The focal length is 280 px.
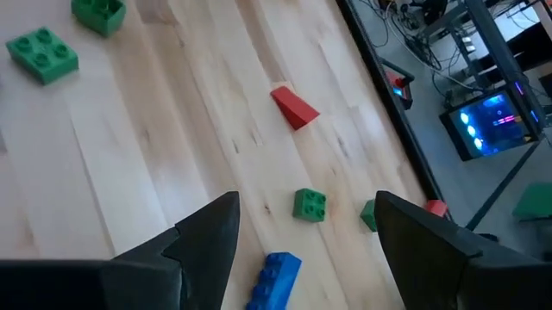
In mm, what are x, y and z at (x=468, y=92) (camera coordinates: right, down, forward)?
(1977, -670, 2895)

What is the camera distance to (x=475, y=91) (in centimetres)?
284.4

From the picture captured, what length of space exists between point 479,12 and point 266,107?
9.952 ft

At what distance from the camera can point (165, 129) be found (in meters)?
0.276

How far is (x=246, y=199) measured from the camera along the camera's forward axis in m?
0.300

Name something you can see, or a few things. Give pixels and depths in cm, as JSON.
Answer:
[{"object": "red wedge", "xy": [294, 105], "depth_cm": 36.1}, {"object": "blue block", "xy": [276, 271], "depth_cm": 26.3}, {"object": "green block", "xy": [310, 205], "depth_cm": 31.6}]

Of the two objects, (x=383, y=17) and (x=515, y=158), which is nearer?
(x=383, y=17)

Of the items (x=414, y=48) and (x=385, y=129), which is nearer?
(x=385, y=129)

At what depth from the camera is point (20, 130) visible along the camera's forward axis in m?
0.214

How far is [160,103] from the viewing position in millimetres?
282

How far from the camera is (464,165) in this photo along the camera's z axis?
256.4cm

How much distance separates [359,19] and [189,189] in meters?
0.444

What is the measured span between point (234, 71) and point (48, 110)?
190 millimetres

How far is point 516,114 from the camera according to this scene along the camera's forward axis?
224.9 centimetres

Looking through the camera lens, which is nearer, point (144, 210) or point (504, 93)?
point (144, 210)

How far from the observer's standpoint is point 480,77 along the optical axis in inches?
109.04

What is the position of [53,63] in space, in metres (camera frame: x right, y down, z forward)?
(-0.182, -0.075, 0.223)

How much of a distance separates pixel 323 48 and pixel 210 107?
0.796ft
